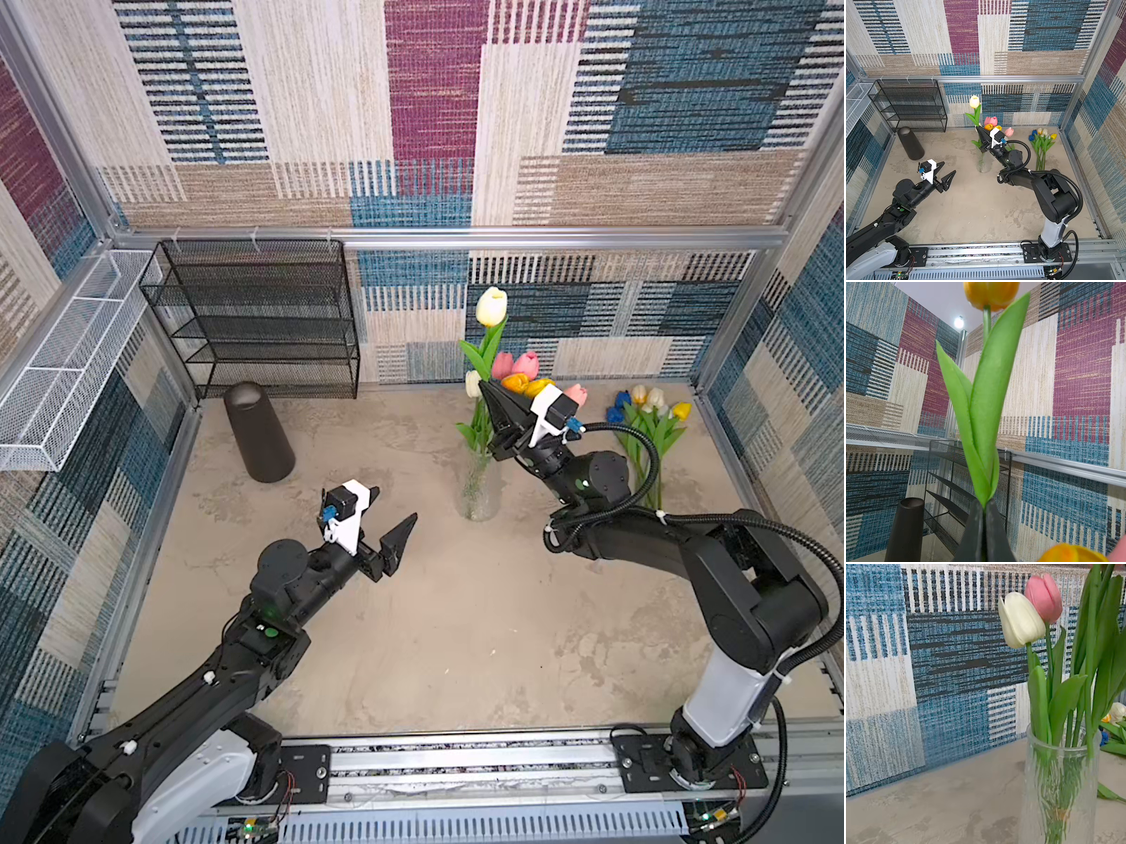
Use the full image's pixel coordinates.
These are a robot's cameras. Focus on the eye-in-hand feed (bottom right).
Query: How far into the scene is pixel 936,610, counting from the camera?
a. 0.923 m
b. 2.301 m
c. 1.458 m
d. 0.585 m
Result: d.
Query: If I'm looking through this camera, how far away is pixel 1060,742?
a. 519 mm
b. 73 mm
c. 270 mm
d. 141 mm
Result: c.
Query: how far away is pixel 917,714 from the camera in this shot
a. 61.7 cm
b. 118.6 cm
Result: a.
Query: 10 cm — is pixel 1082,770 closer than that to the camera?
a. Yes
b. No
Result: b.
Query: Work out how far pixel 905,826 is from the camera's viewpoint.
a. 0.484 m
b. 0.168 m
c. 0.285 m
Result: a.
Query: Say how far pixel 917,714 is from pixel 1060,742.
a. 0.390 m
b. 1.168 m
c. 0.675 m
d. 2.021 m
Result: a.
